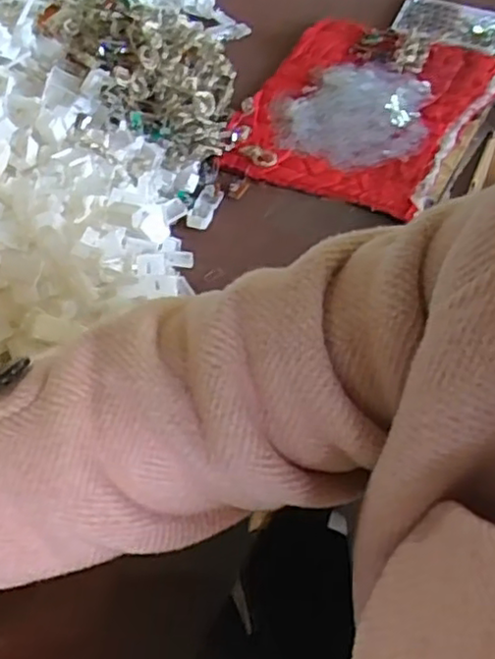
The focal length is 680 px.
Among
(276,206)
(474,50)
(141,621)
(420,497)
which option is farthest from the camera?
(474,50)

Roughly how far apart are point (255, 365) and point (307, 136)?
0.440 metres

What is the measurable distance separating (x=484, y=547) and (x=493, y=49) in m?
0.718

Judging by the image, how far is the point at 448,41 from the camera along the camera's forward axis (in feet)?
2.531

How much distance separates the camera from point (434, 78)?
729mm

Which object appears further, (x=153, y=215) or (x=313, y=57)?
(x=313, y=57)

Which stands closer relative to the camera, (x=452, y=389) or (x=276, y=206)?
(x=452, y=389)

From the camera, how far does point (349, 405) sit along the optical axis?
26.3 cm

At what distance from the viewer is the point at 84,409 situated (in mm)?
295

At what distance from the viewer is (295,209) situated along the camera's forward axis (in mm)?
613

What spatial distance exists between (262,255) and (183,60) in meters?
0.201

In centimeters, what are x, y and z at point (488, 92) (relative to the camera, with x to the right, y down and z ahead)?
(26.4, -25.9, 71.9)

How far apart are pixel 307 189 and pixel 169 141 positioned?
0.136m

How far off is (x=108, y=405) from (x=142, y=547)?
0.076 meters

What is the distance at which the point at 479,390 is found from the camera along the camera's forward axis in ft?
0.706

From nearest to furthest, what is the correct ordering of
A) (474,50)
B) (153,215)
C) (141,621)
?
(141,621)
(153,215)
(474,50)

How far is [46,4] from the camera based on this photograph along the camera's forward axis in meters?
0.603

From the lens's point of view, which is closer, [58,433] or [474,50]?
[58,433]

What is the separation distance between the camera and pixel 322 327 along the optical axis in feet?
0.901

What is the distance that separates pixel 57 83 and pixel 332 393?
0.424 m

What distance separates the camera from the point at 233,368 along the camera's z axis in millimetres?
277

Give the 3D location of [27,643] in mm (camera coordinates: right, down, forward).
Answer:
(-126, 179, 408)

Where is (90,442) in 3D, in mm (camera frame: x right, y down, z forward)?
(-67, 48, 295)
